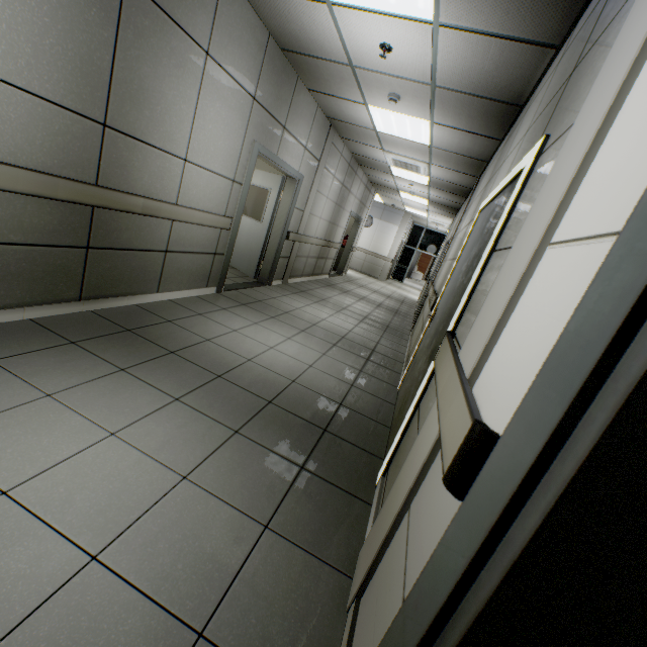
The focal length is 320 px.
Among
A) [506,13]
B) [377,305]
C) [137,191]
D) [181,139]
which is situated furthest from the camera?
[377,305]

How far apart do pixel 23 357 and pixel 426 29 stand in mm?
4068

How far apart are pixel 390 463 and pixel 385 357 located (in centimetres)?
278

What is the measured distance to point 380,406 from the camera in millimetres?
3238

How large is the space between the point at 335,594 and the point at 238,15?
4824 millimetres

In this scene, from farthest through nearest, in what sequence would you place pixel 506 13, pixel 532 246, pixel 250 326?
pixel 250 326
pixel 506 13
pixel 532 246

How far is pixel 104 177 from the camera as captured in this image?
2725mm

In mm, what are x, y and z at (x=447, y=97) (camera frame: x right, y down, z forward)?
(1450, -2645, 3787)

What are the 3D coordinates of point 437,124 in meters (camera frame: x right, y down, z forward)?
(1.62, -2.83, 4.60)

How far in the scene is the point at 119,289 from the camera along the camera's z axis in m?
3.31

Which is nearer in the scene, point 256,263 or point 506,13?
point 506,13

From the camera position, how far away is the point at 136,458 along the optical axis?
1.72 meters

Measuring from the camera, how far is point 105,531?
134cm

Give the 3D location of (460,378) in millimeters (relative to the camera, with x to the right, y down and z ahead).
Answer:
(446, 179, 1054)

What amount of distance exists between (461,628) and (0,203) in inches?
125

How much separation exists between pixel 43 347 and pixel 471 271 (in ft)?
9.90

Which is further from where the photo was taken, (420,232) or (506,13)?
(420,232)

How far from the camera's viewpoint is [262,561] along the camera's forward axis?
1.44 metres

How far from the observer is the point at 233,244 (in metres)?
4.79

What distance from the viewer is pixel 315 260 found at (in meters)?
8.75

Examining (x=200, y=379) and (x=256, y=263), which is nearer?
(x=200, y=379)

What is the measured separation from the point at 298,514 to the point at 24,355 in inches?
82.4

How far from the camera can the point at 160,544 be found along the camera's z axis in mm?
1368
